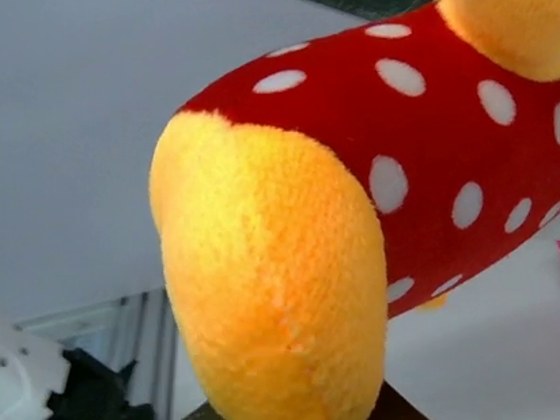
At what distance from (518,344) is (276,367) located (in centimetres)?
51.9

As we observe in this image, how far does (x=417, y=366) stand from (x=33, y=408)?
0.34 metres

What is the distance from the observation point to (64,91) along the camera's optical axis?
598mm

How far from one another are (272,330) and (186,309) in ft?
0.04

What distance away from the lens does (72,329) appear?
71.2 centimetres

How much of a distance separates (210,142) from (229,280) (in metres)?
0.02

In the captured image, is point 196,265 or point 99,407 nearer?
point 196,265

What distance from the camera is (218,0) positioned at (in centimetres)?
56.7

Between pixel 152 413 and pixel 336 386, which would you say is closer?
pixel 336 386

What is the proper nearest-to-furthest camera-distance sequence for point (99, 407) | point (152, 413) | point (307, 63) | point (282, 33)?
point (307, 63) → point (99, 407) → point (152, 413) → point (282, 33)

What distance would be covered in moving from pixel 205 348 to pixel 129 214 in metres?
0.64

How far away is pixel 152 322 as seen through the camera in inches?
26.79

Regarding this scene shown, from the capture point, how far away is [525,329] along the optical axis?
0.52 meters

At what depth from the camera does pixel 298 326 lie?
0.210ft

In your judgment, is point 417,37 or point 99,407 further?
point 99,407

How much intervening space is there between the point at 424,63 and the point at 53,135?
1.932ft

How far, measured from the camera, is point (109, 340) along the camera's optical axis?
2.197 ft

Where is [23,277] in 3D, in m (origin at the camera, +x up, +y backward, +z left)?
(-0.089, -0.709, 0.329)

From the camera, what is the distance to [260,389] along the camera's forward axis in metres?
0.07

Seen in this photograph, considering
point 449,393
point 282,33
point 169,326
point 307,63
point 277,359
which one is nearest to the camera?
point 277,359

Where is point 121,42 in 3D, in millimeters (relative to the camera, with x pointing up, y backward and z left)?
(171, -579, 161)

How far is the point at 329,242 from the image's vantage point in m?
0.07

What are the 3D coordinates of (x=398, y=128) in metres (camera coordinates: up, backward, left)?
(0.014, -0.093, -0.021)
